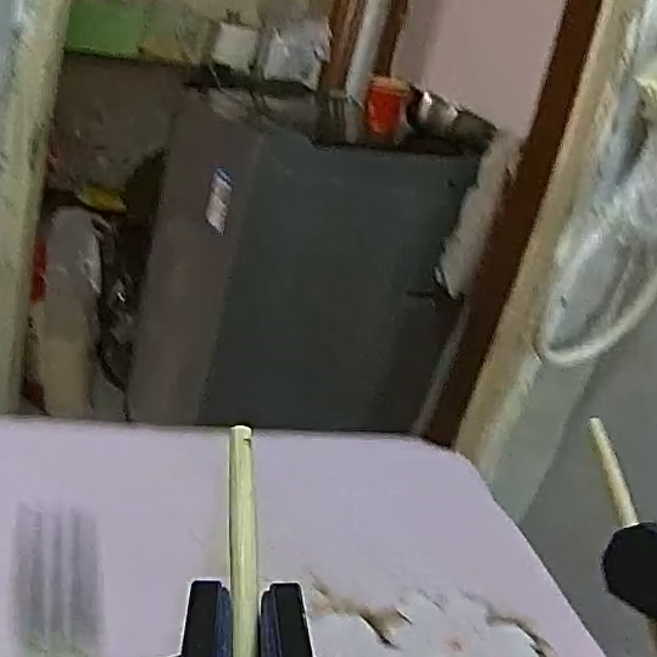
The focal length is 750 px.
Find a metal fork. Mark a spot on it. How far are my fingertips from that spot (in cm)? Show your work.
Where the fingertips would meet: at (240, 608), depth ≈ 13.1 cm
Metal fork: at (60, 588), depth ≈ 40.7 cm
Ahead = object depth - fingertip depth = 40.7 - 13.1 = 27.6 cm
Right of the fingertips ≈ -10.2 cm
Down from the fingertips ≈ 6.4 cm
Straight-line distance = √(ahead² + right² + down²) = √(27.6² + (-10.2)² + 6.4²) = 30.1 cm
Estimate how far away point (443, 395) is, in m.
1.199
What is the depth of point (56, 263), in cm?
165.2
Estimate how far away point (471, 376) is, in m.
1.127
